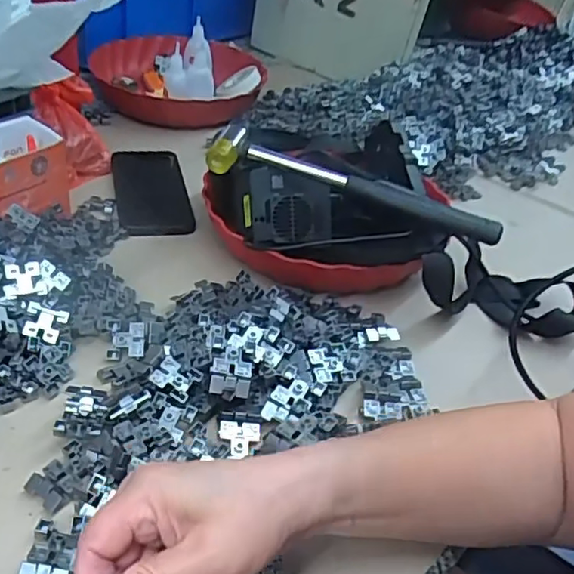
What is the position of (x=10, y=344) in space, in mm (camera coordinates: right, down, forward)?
(-211, 44, 411)

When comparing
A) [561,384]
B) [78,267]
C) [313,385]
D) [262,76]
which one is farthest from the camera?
[262,76]

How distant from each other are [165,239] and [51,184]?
12.8cm

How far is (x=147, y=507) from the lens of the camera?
23.9 centimetres

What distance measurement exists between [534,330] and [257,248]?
0.834 ft

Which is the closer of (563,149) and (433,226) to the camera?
(433,226)

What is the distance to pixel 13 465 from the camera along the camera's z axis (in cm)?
35.5

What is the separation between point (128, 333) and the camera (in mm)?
451

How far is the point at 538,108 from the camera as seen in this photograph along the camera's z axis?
100.3 centimetres

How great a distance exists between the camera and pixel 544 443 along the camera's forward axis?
0.36m

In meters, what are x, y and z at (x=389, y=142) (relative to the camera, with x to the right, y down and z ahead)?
(0.098, -0.147, 0.679)

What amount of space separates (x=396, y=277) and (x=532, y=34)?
798 millimetres

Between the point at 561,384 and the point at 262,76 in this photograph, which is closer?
the point at 561,384

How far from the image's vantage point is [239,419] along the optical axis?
16.07 inches

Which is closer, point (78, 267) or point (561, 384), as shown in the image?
point (78, 267)

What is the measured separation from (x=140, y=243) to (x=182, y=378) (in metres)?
0.22

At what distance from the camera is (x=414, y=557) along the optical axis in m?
0.37

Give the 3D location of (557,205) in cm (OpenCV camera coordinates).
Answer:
(31.9, -9.0, 81.7)

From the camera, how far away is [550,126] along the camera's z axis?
992mm

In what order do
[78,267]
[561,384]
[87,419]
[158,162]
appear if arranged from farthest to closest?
1. [158,162]
2. [561,384]
3. [78,267]
4. [87,419]

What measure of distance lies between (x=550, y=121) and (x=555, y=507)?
0.78m

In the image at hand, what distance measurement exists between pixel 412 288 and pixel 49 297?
0.34 m

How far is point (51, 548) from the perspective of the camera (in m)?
0.31
